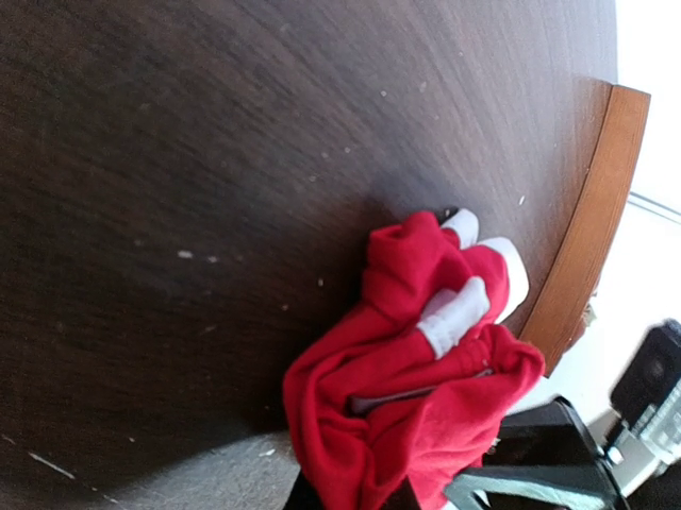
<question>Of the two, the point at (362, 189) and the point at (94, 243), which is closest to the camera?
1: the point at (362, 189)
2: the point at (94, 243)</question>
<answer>2</answer>
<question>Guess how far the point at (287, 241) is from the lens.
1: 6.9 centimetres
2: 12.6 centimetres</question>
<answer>1</answer>
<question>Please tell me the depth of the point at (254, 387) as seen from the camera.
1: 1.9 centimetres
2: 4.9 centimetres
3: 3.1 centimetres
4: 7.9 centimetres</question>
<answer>4</answer>
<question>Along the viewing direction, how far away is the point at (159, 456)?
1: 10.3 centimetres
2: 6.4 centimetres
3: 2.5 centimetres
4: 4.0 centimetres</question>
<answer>2</answer>
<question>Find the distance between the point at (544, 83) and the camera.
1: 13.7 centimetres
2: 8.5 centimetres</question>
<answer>1</answer>
